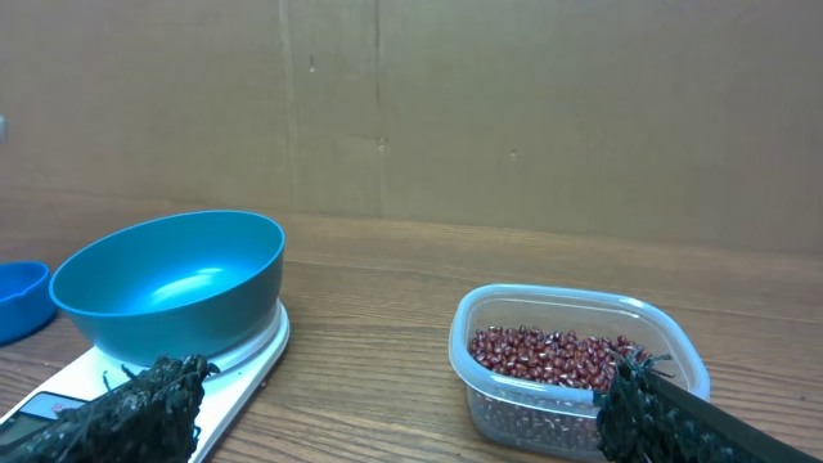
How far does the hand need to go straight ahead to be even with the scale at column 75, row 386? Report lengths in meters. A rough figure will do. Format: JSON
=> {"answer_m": 0.16}
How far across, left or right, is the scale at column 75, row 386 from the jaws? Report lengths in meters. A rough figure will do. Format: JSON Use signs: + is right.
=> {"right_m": -0.25}
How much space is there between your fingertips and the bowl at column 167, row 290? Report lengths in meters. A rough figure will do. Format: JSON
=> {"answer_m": 0.38}
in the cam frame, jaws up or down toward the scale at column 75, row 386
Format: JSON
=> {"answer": "down"}
